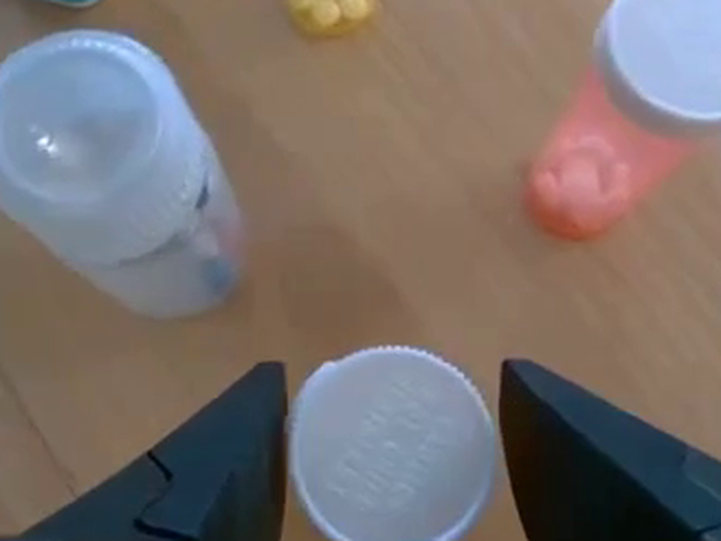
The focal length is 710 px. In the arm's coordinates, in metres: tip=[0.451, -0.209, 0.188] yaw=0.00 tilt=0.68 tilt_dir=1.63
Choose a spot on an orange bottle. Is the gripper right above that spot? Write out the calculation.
Orange bottle: pixel (385, 454)
Where the gripper would land: (404, 387)
Gap right in the picture ~ -0.004 m
Gap up in the picture ~ -0.011 m
Picture right, in the arm's axes = (cos(yaw), sin(yaw)) = (cos(0.00), sin(0.00)) = (1.000, 0.000)
Picture up, in the arm's axes = (-sin(yaw), cos(yaw)) = (0.000, 1.000)
Move = gap right * picture right + gap up * picture up = -0.004 * (1.000, 0.000) + (-0.011) * (0.000, 1.000) = (-0.004, -0.011) m
New position = tip + move = (0.451, -0.209) + (-0.004, -0.011) = (0.447, -0.220) m
Distance to move = sqrt((-0.004)**2 + (-0.011)**2) = 0.012 m
Lined up (within 0.02 m)? 0.012 < 0.02, so yes
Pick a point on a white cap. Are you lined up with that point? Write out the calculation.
White cap: pixel (653, 91)
Where the gripper would land: (404, 387)
Gap right in the picture ~ 0.036 m
Gap up in the picture ~ 0.039 m
Picture right, in the arm's axes = (cos(yaw), sin(yaw)) = (cos(0.00), sin(0.00)) = (1.000, 0.000)
Picture up, in the arm's axes = (-sin(yaw), cos(yaw)) = (0.000, 1.000)
Move = gap right * picture right + gap up * picture up = 0.036 * (1.000, 0.000) + 0.039 * (0.000, 1.000) = (0.036, 0.039) m
New position = tip + move = (0.451, -0.209) + (0.036, 0.039) = (0.487, -0.170) m
Distance to move = sqrt(0.036**2 + 0.039**2) = 0.053 m
Lined up (within 0.02 m)? 0.053 >= 0.02, so no
